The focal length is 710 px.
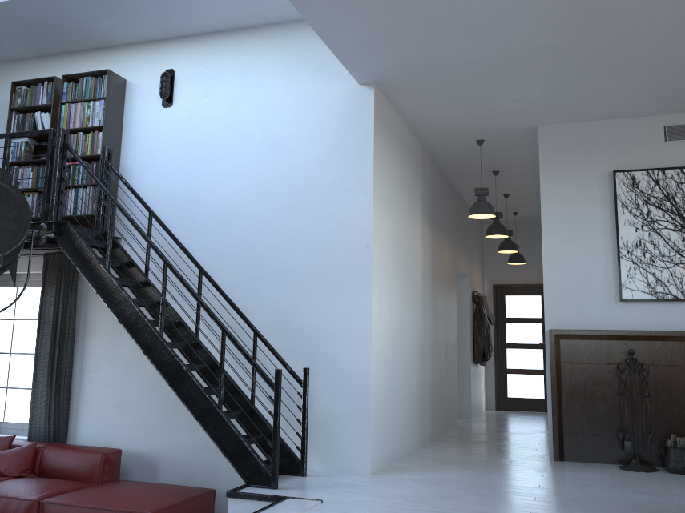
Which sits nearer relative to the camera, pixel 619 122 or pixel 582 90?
pixel 582 90

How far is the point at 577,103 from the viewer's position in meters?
6.65

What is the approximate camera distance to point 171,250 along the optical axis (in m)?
6.63

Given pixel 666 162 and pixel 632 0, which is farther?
pixel 666 162

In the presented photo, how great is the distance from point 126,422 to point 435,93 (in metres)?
4.13

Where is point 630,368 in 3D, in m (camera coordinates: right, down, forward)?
(2.59, 1.00, 6.50)

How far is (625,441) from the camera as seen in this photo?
6364 millimetres

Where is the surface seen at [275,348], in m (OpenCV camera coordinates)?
(-0.58, 0.79, 6.18)

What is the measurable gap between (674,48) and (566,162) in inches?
74.9

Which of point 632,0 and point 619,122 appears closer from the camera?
point 632,0

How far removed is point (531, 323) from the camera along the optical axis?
12582 millimetres

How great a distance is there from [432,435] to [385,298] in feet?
8.16

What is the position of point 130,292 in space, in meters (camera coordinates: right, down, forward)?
(-2.00, 0.34, 6.71)

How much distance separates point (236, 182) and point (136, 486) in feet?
8.92

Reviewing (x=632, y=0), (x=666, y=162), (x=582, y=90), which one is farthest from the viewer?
(x=666, y=162)

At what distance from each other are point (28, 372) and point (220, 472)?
2.41 meters

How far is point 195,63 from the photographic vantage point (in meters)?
6.83

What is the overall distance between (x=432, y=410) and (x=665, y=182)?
3.48 meters

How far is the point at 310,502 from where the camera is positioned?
15.2 feet

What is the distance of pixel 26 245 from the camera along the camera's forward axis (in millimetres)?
7111

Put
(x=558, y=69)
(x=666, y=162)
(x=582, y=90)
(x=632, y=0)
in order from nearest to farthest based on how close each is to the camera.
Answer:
1. (x=632, y=0)
2. (x=558, y=69)
3. (x=582, y=90)
4. (x=666, y=162)

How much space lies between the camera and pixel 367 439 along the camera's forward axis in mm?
5821

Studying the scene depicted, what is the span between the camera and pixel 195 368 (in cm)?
576
